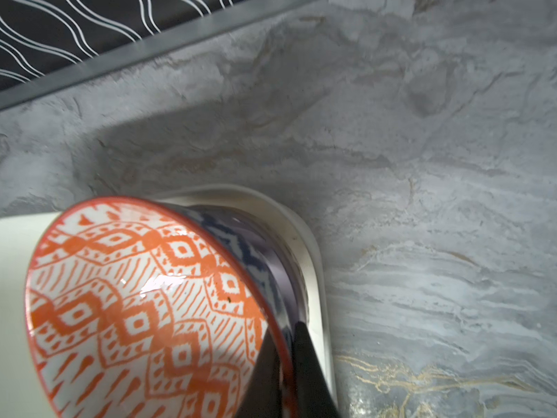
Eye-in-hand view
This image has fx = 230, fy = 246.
Q: Looking at this photo, what's the depth of the spot at 152,128? (in centimetres)
A: 22.0 cm
Q: Looking at this photo, what's the depth of the orange-patterned bowl at 136,310? (in centimetres)
A: 13.3 cm
Q: Looking at this photo, what's the depth of the spot at 415,293? (in centimetres)
A: 16.4 cm
Q: Looking at this photo, what's the depth of the spot at 130,205? (in centimetres)
A: 10.0 cm
